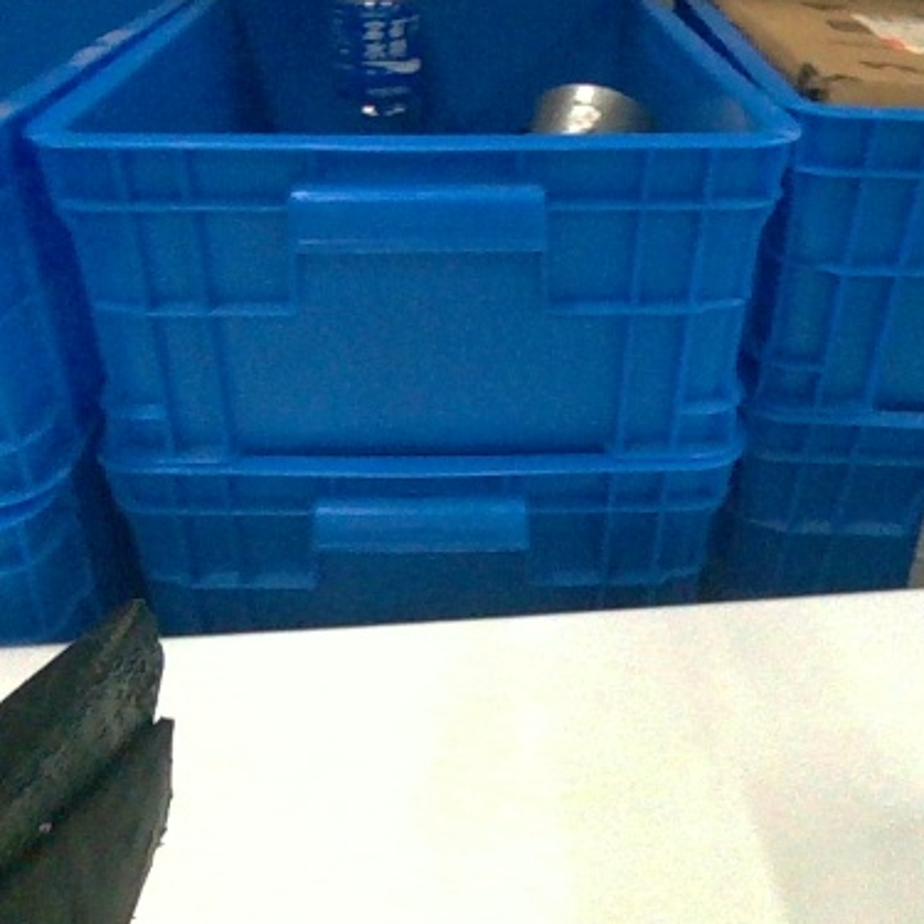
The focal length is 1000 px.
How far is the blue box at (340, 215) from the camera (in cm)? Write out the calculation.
Physical span ~ 29.4 cm
Edges: (66, 219), (770, 211)
Span in the image = sqrt((770 - 66)**2 + (219 - 211)**2) = 704 px
Distance from the camera = focal length * physical span / span in the image = 1000 * 29.4 / 704 = 41.8 cm
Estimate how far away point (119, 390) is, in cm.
45.6
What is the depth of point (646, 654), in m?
0.441
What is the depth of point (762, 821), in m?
0.370
